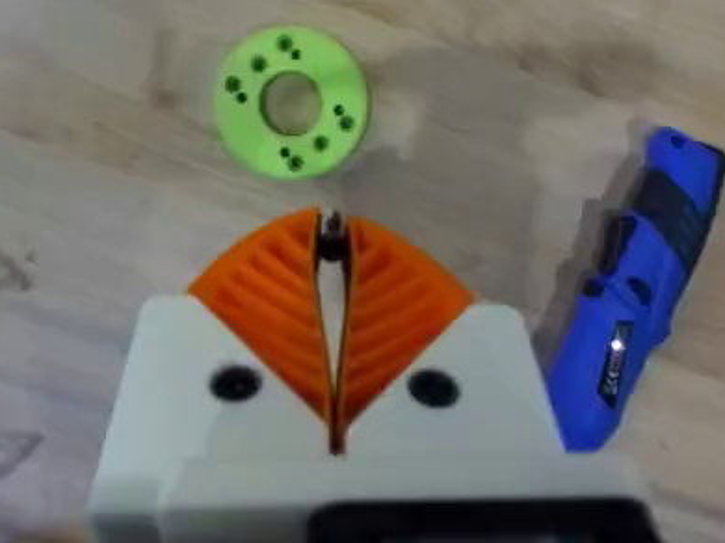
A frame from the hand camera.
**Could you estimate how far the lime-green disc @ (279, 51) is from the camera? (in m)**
0.389 meters

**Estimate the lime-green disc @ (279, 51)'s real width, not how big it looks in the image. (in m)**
0.088 meters

